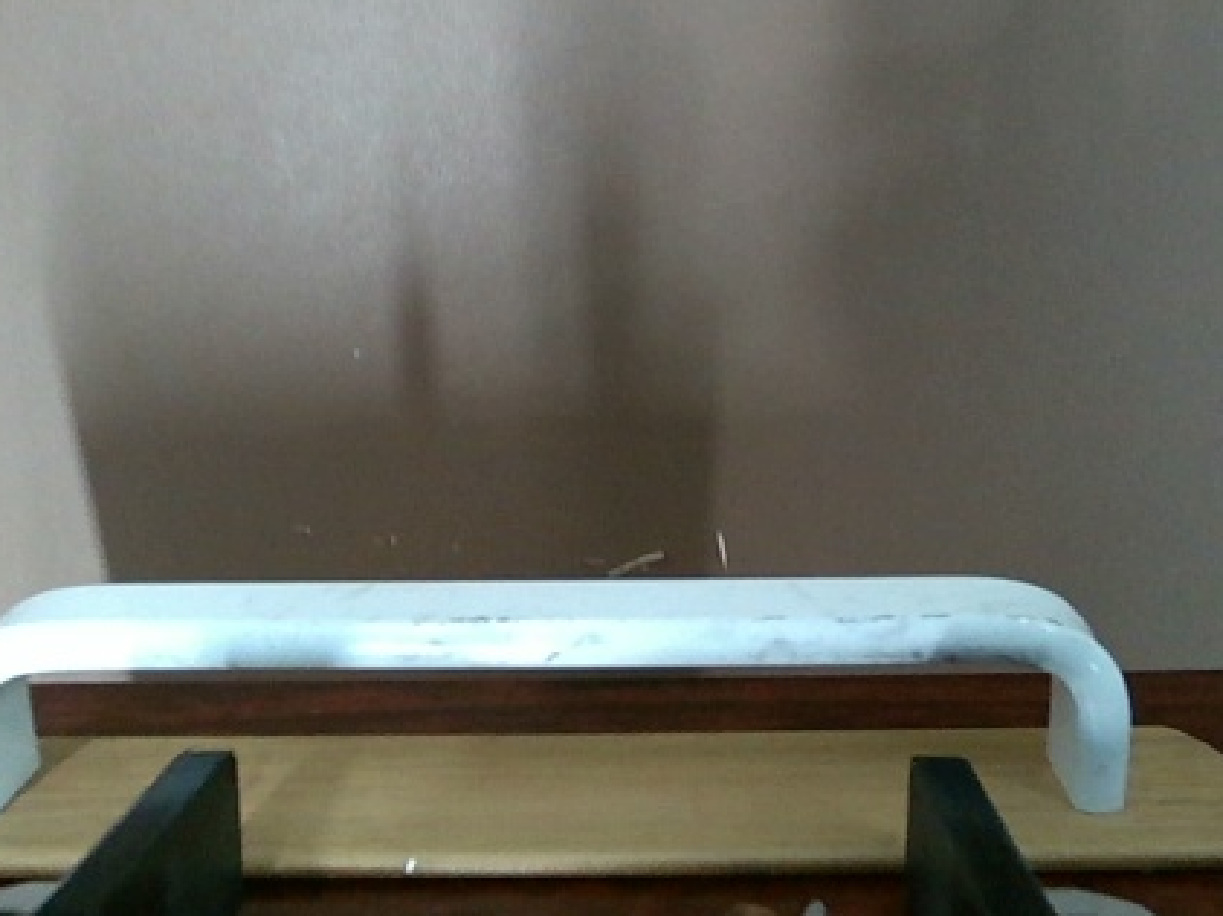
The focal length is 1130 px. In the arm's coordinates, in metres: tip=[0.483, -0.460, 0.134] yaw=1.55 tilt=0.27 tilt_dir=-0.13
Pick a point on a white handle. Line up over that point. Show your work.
White handle: at (392, 624)
Spot straight below the gripper: (573, 784)
Gap right in the picture ≈ -0.022 m
Gap up in the picture ≈ 0.033 m
Picture right, in the arm's axes = (cos(yaw), sin(yaw)) = (cos(1.55), sin(1.55)) = (0.021, 1.000)
Picture up, in the arm's axes = (-sin(yaw), cos(yaw)) = (-1.000, 0.021)
Move = gap right × picture right + gap up × picture up = -0.022 × (0.021, 1.000) + 0.033 × (-1.000, 0.021) = (-0.033, -0.021) m
Goal = tip + move = (0.483, -0.460) + (-0.033, -0.021) = (0.450, -0.481) m
Length of the move = √((-0.033)² + (-0.021)²) = 0.039 m
Lined up already (within 0.02 m)? 0.039 ≥ 0.02, so no
